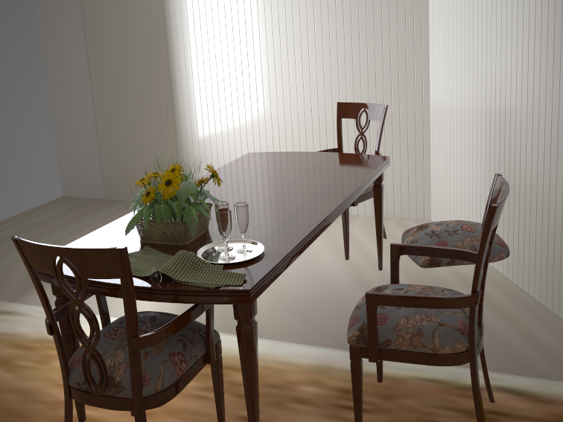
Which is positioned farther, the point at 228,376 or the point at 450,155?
the point at 450,155

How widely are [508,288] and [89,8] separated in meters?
3.74

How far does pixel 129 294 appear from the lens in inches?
63.1

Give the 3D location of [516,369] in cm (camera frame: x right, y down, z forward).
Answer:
(95, 64, 270)

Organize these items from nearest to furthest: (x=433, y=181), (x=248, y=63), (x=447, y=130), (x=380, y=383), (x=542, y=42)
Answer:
(x=380, y=383)
(x=542, y=42)
(x=447, y=130)
(x=433, y=181)
(x=248, y=63)

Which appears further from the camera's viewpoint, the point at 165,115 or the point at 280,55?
the point at 165,115

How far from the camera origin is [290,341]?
3041 mm

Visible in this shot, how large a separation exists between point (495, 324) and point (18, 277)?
2720 mm

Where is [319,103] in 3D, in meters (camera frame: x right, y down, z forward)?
(0.27, -0.76, 4.61)

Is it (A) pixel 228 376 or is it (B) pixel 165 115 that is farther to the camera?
(B) pixel 165 115

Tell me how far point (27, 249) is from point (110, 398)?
1.44 ft

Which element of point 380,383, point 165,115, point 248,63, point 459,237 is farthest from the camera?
point 165,115

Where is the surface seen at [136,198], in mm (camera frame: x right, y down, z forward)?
(-466, -42, 2123)

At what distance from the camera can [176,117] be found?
5.09 meters

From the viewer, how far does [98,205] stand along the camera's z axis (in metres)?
5.43

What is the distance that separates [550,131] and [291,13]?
2.16 metres

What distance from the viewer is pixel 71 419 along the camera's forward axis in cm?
184

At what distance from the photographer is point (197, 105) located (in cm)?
498

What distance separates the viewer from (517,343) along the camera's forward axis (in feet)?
9.50

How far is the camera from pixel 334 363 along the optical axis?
2.83 metres

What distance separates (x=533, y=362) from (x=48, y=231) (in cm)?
347

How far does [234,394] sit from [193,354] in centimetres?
85

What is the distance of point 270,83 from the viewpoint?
4.70m
